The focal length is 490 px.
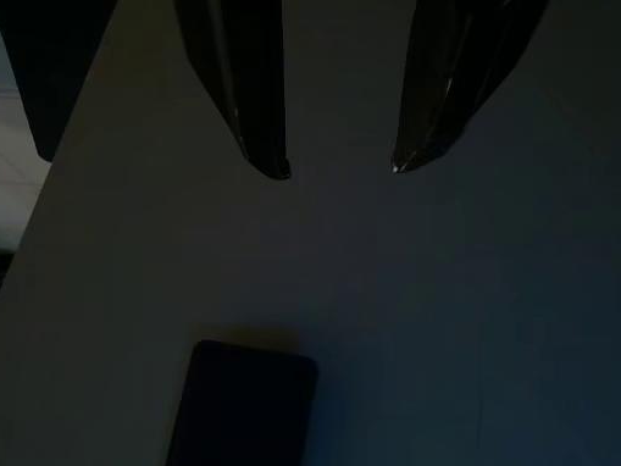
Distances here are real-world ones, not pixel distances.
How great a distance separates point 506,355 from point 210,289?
15.6 cm

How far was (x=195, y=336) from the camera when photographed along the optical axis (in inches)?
9.88

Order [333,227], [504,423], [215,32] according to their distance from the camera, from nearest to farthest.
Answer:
1. [215,32]
2. [504,423]
3. [333,227]

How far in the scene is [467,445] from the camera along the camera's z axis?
227mm

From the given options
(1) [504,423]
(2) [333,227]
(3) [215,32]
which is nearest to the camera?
(3) [215,32]

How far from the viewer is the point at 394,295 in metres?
0.259

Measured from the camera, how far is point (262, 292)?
0.260 m

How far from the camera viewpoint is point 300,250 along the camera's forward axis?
270 mm

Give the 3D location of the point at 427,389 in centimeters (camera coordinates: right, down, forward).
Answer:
(5.7, 7.6, 23.9)

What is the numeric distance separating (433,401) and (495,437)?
0.031 meters

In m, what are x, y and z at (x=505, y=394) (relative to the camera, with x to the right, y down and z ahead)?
(0.094, 0.078, 0.237)

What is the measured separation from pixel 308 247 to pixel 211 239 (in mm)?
54

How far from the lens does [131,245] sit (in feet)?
0.903

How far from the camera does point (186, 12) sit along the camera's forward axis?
0.066m

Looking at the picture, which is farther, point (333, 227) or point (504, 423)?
point (333, 227)

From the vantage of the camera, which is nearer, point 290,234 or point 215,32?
point 215,32

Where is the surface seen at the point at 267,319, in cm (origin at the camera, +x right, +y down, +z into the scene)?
(-2.2, 4.4, 25.4)

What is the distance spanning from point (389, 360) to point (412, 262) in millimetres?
55

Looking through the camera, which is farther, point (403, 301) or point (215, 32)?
point (403, 301)

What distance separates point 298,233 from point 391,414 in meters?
0.106

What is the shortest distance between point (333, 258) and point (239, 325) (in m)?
0.062

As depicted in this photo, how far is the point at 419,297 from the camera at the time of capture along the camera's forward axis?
25.9cm

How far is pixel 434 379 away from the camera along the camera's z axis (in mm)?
241
